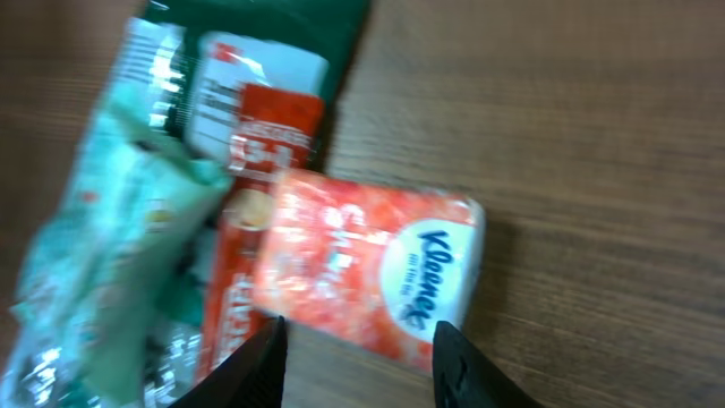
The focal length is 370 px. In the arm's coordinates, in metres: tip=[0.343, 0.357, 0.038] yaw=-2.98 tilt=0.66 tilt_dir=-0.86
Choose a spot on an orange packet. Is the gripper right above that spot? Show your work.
Orange packet: pixel (280, 113)
Spot straight below the gripper: (383, 323)
Gap right in the picture: about -0.047 m
Gap up in the picture: about 0.078 m
Picture right, in the arm's axes = (cos(yaw), sin(yaw)) = (cos(-2.98), sin(-2.98)) = (-0.987, -0.161)
Picture up, in the arm's axes = (-sin(yaw), cos(yaw)) = (0.161, -0.987)
Move = gap right * picture right + gap up * picture up = -0.047 * (-0.987, -0.161) + 0.078 * (0.161, -0.987) = (0.059, -0.069) m
Goal = tip + move = (0.343, 0.357) + (0.059, -0.069) = (0.402, 0.288) m
Distance to move = sqrt(0.059^2 + (-0.069)^2) = 0.091 m
Lined up (within 0.02 m)? 0.091 >= 0.02, so no
